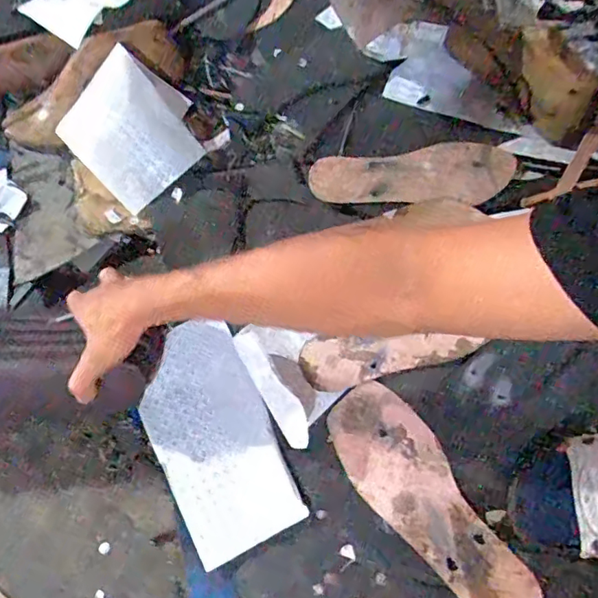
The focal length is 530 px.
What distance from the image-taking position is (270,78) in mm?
726

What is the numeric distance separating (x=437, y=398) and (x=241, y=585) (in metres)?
0.28

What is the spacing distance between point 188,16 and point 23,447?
1.936 feet

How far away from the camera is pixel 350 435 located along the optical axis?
1.789 feet

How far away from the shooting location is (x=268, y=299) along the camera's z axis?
39.5cm

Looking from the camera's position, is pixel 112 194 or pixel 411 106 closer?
pixel 112 194

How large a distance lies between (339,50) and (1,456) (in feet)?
2.06

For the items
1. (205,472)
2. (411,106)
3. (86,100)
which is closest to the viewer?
(205,472)

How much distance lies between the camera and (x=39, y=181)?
25.93 inches

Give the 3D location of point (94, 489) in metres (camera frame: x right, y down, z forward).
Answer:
(-0.219, 0.203, 0.533)

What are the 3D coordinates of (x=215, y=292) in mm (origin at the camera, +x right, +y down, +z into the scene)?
(-67, -4, 409)

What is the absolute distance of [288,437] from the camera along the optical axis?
20.64 inches

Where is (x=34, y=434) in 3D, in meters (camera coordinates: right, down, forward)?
(-0.285, 0.146, 0.535)

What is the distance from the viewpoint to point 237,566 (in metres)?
0.51

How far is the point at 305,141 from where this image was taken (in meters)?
0.71

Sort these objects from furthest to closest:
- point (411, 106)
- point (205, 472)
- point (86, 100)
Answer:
point (411, 106)
point (86, 100)
point (205, 472)

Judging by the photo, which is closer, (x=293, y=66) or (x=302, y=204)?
(x=302, y=204)

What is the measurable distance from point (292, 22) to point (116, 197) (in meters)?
0.35

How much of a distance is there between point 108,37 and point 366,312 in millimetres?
508

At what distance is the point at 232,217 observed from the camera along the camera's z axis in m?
0.64

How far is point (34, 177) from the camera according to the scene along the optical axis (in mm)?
662

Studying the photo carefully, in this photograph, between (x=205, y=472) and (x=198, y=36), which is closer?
(x=205, y=472)

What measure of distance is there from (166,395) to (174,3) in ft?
1.73
